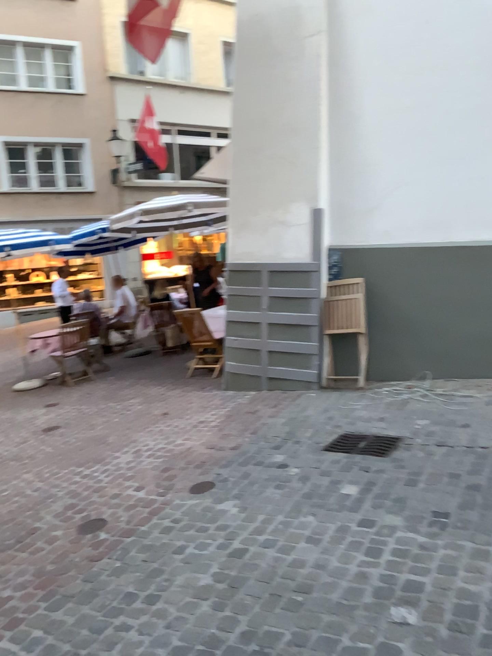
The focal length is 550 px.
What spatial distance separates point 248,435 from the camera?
434 centimetres

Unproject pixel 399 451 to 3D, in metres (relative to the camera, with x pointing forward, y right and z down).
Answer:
(3.59, 1.02, 0.86)

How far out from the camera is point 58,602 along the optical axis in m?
2.50

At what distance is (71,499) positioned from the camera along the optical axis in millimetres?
3641

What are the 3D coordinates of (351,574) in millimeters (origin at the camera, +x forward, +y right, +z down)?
(2352, 456, 1089)

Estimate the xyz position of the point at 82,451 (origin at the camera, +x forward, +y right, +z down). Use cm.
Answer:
(460, -137, 110)

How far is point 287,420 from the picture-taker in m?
4.56

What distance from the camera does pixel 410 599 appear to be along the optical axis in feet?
6.99

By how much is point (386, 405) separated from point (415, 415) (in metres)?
0.37

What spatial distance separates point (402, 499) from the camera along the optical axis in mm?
2928

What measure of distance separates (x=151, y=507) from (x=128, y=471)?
0.70 m

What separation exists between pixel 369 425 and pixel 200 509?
1.59 metres

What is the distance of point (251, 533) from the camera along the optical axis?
283 cm

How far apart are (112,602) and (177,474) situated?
1.38 metres

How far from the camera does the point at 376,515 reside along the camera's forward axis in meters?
2.81

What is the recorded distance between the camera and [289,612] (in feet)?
7.15

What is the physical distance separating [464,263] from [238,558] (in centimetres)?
333
